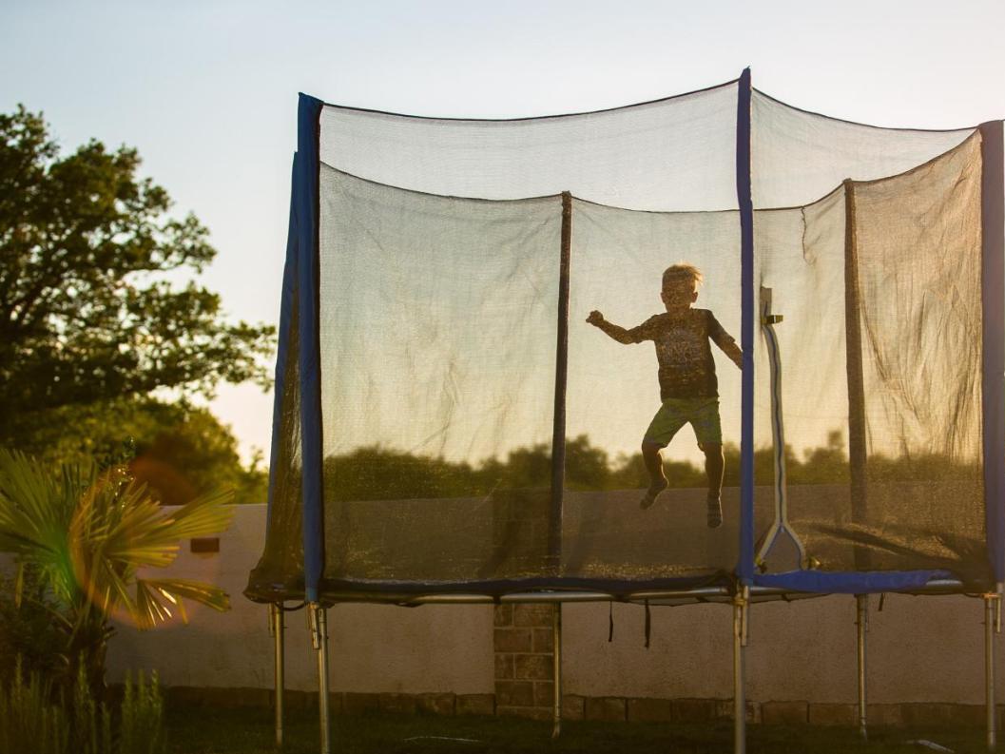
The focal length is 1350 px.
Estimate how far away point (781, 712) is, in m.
7.34
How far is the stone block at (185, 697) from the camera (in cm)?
915.6
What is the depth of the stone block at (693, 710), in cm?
751.2
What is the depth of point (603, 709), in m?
7.73
